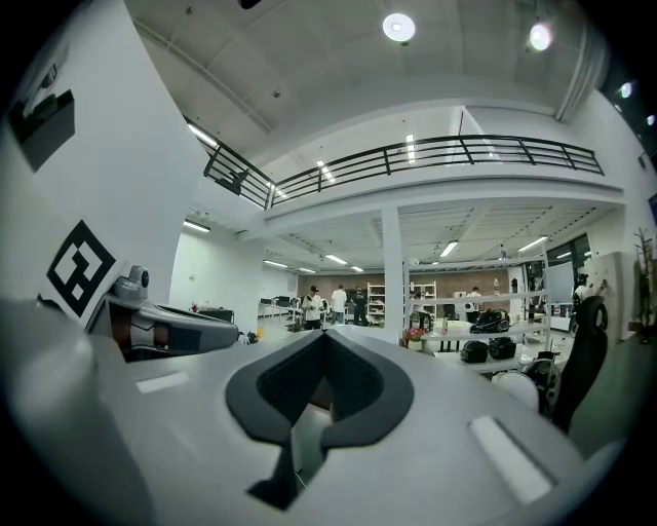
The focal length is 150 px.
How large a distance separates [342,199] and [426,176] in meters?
1.176

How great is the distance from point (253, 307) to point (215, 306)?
113.7 centimetres

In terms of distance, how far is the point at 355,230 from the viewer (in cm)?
326.7

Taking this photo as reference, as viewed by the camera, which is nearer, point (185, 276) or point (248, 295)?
point (185, 276)

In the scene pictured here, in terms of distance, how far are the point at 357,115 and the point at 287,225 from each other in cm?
266.5

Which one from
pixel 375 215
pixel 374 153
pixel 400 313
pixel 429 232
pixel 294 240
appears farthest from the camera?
pixel 294 240

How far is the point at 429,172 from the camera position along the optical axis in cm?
157.1

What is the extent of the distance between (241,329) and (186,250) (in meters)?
2.364

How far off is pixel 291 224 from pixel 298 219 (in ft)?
0.540

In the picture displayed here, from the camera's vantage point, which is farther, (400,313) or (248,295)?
(248,295)

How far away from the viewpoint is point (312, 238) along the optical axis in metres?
3.925

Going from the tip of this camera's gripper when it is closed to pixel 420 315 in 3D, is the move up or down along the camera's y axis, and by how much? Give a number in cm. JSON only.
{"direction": "down", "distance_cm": 60.0}

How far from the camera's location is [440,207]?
1.664m

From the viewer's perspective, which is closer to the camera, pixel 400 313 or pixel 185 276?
pixel 400 313

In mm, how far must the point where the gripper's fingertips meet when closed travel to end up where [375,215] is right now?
2170

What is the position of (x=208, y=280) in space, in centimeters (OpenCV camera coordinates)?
(-265.4, 47.7, 295.7)

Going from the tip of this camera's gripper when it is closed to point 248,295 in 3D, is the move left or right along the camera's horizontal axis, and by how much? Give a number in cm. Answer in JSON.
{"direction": "left", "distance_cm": 213.7}

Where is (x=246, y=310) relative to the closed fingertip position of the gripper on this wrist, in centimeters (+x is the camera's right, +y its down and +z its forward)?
(-216.7, 131.9, 367.7)

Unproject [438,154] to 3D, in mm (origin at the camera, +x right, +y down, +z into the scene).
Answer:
(1681, -1595, 1797)

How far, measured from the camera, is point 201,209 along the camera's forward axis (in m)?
2.123

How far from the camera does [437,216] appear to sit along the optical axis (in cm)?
234.7

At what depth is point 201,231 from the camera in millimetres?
2845

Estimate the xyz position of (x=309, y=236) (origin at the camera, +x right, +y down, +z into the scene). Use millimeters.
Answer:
(-460, -565, 3803)

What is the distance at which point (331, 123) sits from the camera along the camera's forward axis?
2.732 m

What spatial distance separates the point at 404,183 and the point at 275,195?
2689 mm

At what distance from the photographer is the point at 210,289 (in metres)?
2.975

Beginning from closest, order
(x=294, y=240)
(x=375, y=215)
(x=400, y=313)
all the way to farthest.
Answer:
(x=400, y=313) < (x=375, y=215) < (x=294, y=240)
